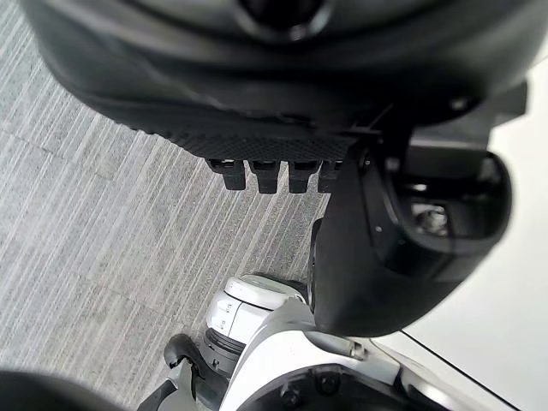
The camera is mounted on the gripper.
**Question:** Tell me the distance from the viewpoint to pixel (127, 300). Answer in cm.
**Answer:** 58.4 cm.

**Question:** depth check: pixel (31, 99) beyond pixel (353, 154)?
**Answer:** Yes.

**Question:** Estimate the depth separation of the grey floor near (104, 223) relative to pixel (357, 14). Answer in cm.
**Answer:** 54.8 cm.

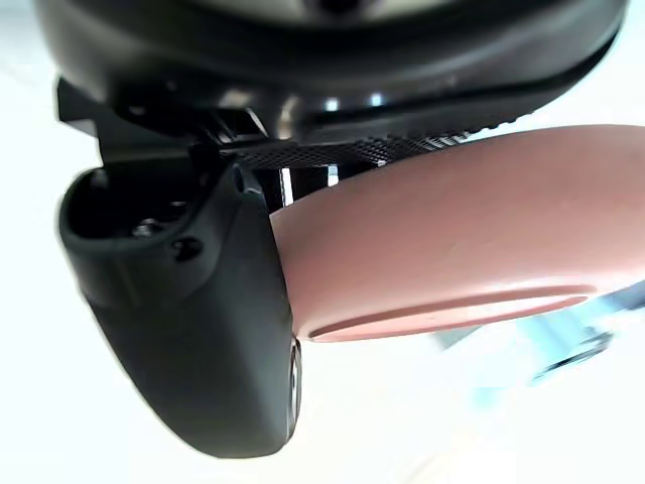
**Question:** Tell me the distance from the viewpoint to the cup near (454, 233). Answer in cm.
**Answer:** 7.5 cm.

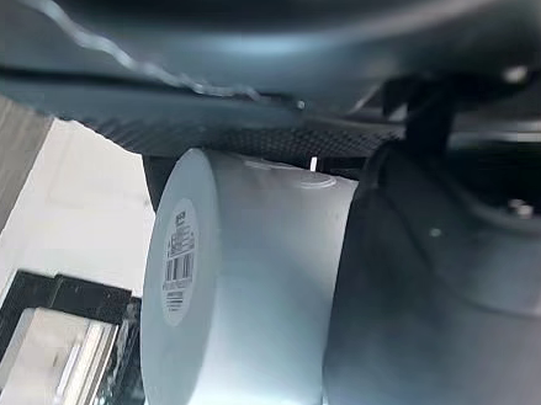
**Question:** Tell me the distance from the viewpoint to pixel (213, 138). Answer in cm.
**Answer:** 8.6 cm.

